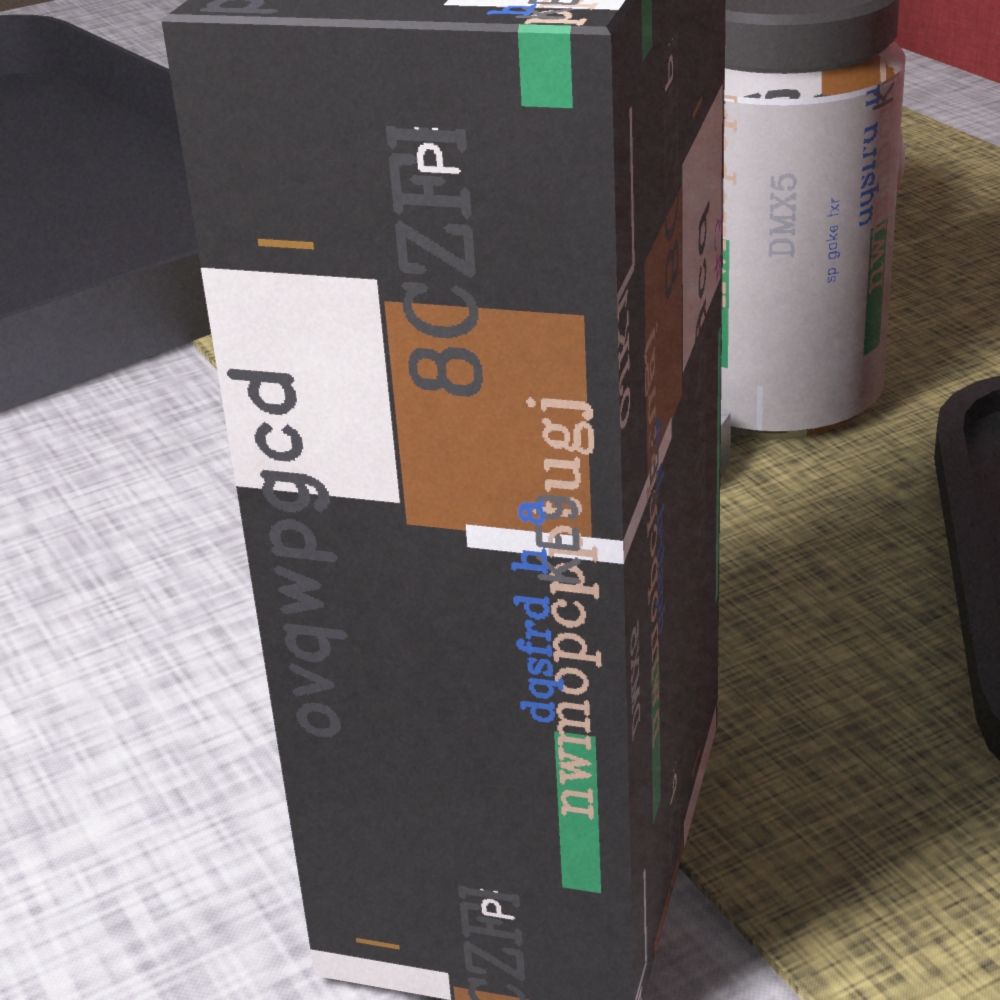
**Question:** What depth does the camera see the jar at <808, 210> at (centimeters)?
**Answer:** Somewhere near 45.9 cm.

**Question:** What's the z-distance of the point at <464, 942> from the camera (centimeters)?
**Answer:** 32.4 cm.

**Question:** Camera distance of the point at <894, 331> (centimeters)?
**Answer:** Approximately 55.4 cm.

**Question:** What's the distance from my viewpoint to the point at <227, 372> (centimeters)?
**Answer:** Around 27.0 cm.

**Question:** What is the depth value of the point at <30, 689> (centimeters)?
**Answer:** 42.7 cm from the camera.

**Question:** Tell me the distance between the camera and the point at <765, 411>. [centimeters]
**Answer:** The camera is 49.1 cm from the point at <765, 411>.

